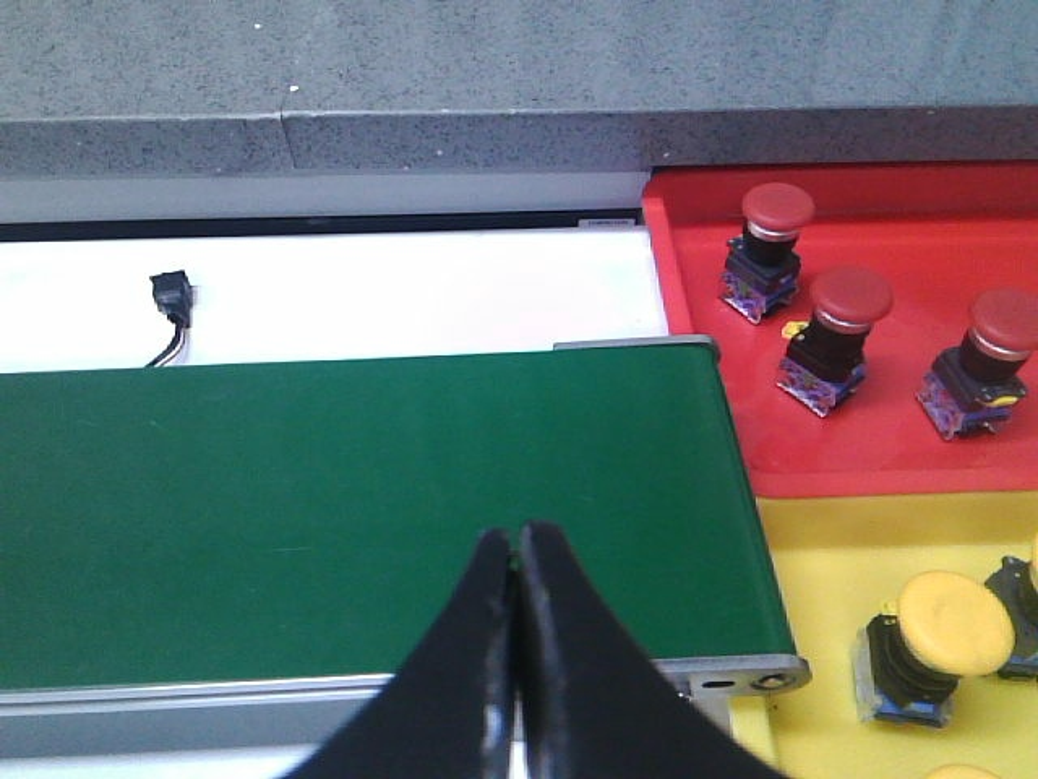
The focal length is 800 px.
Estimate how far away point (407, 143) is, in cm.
47.7
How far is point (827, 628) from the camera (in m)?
0.355
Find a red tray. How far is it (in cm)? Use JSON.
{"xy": [949, 231], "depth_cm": 52.3}
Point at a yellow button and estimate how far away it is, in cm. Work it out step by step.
Pixel: (957, 625)
Edge pixels: (943, 670), (967, 577)
Apparent size = √((967 − 943)² + (670 − 577)²) = 96 px
Actual size ≈ 3.6 cm
Distance = focal length × actual size ÷ apparent size = 800 × 3.6 ÷ 96 = 30.0 cm
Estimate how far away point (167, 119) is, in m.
0.464
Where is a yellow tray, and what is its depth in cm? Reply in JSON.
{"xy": [845, 552], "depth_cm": 37.8}
